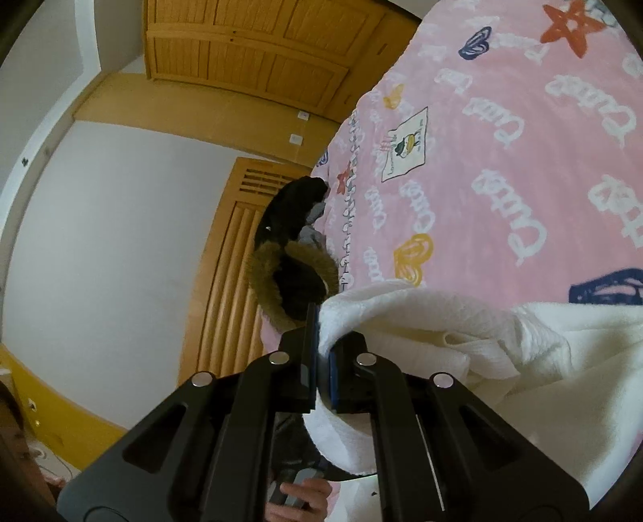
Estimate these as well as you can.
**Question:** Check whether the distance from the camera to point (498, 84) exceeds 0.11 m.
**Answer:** yes

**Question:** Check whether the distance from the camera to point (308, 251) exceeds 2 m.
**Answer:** no

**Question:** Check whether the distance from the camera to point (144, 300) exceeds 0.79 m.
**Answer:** yes

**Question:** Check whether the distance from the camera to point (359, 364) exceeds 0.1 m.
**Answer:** no

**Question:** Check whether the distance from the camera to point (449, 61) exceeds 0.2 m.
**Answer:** yes

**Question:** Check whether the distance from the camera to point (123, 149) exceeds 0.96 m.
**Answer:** yes

